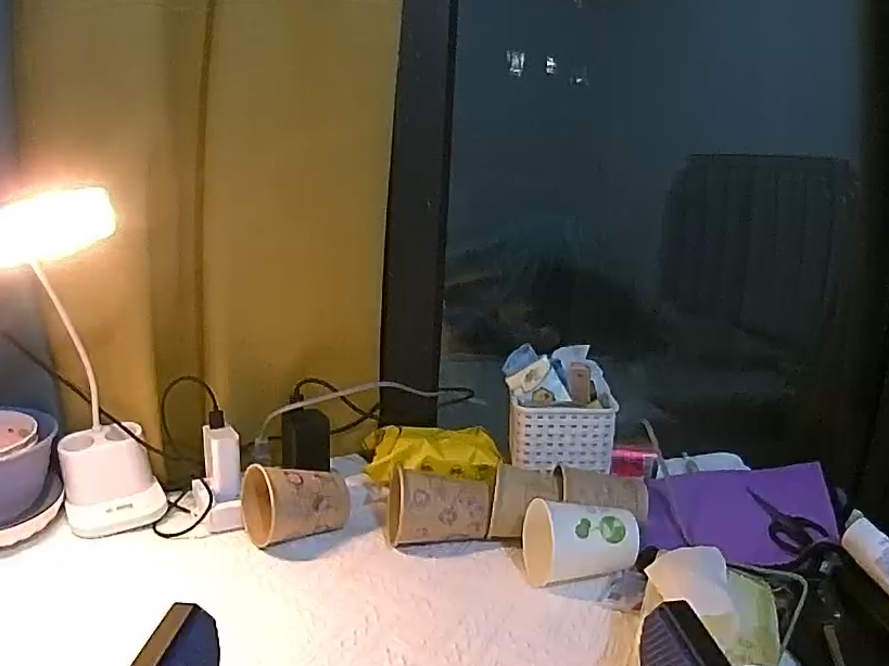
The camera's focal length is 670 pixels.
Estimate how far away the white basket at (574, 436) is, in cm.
65.7
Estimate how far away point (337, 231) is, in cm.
60.9
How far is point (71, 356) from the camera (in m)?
0.59
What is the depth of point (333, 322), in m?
0.65
